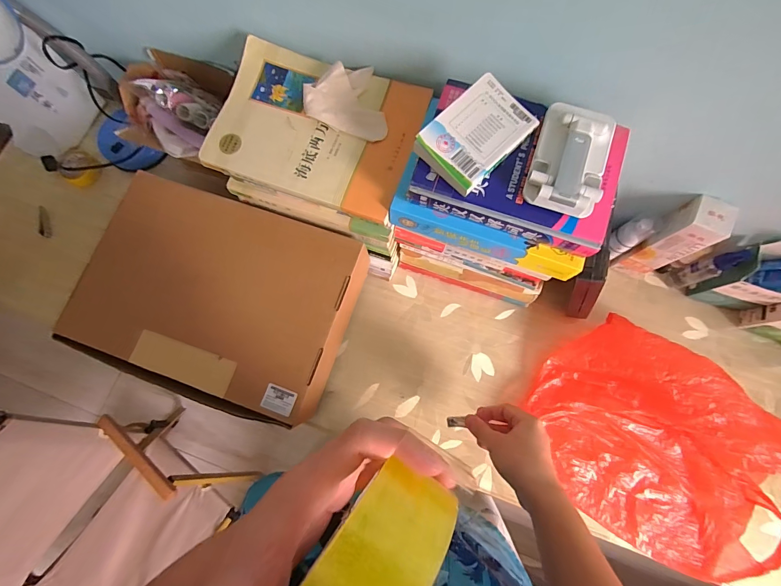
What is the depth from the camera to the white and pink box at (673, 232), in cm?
51.2
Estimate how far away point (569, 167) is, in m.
0.32
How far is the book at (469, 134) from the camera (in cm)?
34.4
